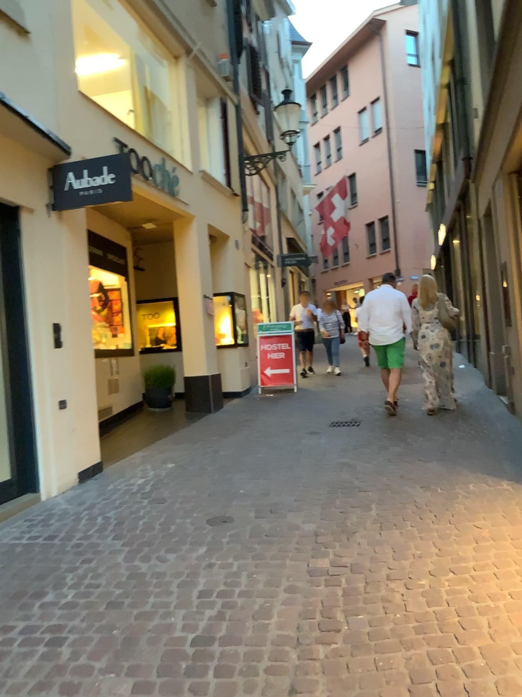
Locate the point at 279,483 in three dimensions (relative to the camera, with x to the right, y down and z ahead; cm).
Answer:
(14, 104, 460)

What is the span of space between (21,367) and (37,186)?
1509 mm

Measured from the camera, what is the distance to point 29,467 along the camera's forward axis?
4.58m

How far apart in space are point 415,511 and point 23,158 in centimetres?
390

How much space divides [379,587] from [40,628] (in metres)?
1.56

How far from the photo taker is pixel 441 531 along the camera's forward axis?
3.40 metres

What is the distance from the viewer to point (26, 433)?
15.0ft

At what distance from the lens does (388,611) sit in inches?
103

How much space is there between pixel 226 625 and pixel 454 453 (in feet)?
9.64

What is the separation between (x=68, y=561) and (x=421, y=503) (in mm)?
2203

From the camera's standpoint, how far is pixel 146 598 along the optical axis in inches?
114

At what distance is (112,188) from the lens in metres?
4.83

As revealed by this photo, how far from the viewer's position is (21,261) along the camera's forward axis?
4655 millimetres

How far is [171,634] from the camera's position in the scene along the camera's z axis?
2564 millimetres

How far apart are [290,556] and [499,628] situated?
3.96 feet

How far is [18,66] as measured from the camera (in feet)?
14.5

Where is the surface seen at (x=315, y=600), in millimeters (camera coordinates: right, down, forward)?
(255, 1172, 2779)

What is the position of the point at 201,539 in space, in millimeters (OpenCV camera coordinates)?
(-357, 1154, 3605)
